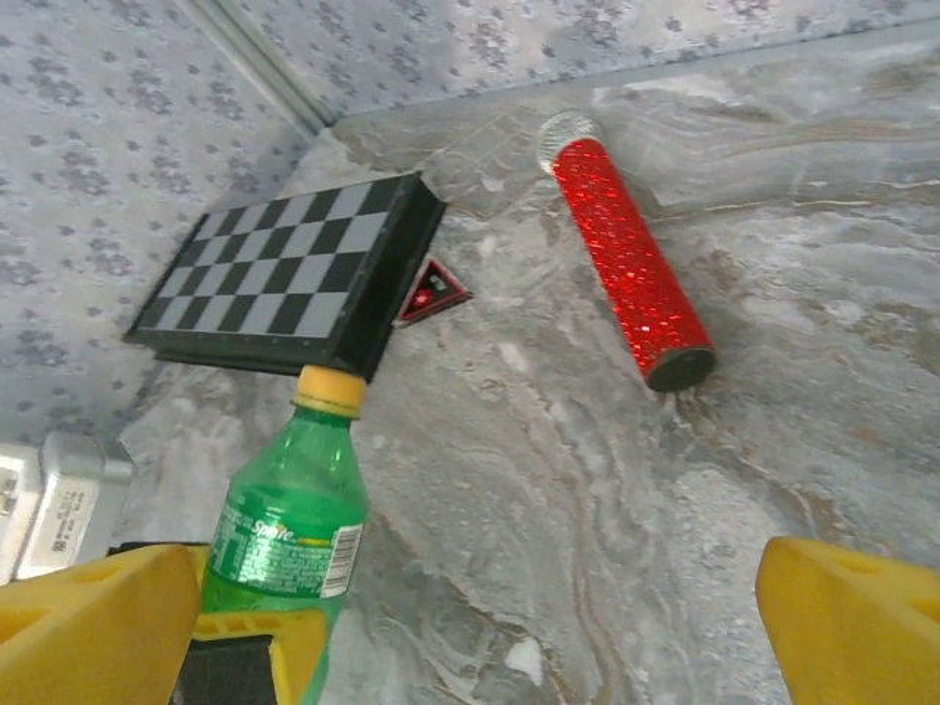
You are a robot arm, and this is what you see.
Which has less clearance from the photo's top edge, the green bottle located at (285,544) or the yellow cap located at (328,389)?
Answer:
the yellow cap
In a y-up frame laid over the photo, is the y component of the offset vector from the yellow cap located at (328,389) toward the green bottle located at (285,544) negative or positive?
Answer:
negative
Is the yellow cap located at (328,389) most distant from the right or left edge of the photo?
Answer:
right
